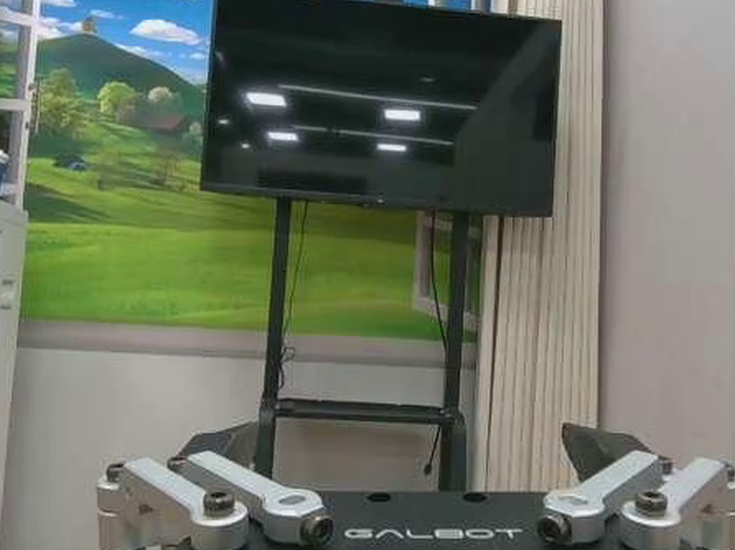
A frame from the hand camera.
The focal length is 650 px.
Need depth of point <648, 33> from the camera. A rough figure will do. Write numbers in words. one hundred seventy-seven centimetres
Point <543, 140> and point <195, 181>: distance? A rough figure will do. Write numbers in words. one hundred centimetres
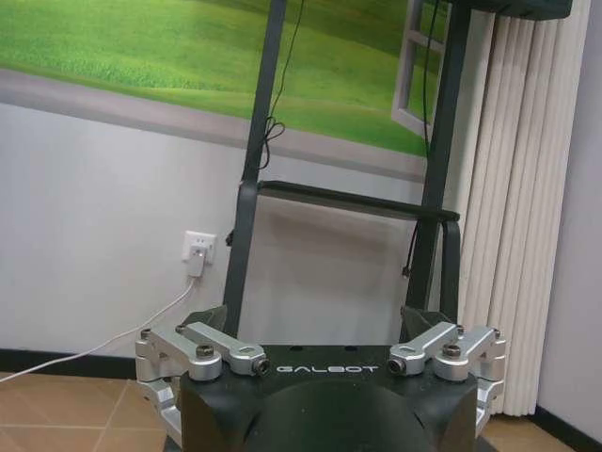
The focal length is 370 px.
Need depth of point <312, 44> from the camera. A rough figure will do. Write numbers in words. one hundred seven centimetres
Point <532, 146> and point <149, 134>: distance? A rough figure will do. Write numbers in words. one hundred ten centimetres
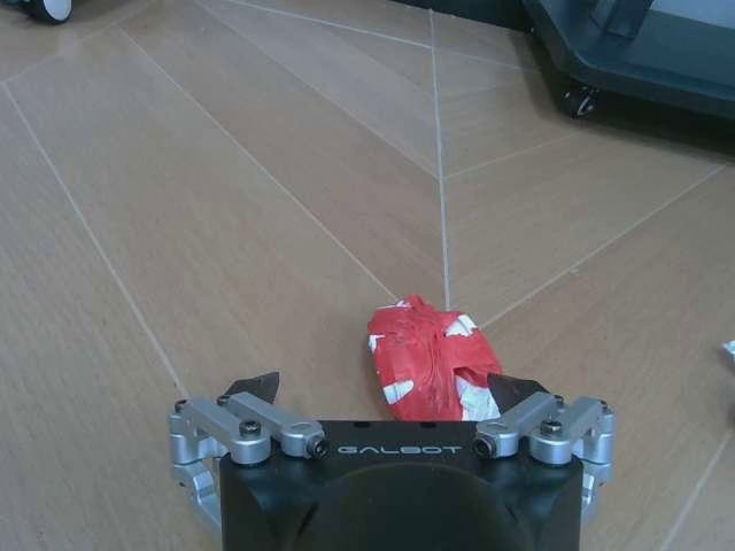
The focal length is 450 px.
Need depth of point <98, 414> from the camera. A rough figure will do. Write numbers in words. twenty centimetres
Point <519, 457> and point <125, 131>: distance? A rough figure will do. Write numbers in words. thirty-eight centimetres
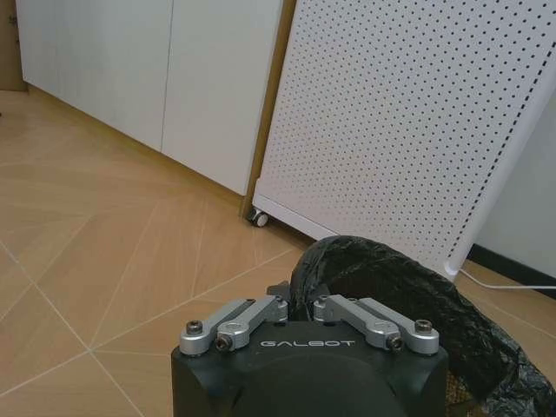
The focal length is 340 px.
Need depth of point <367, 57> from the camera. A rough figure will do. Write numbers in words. seventy-one centimetres
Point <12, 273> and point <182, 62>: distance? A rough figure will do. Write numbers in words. seventy-two centimetres
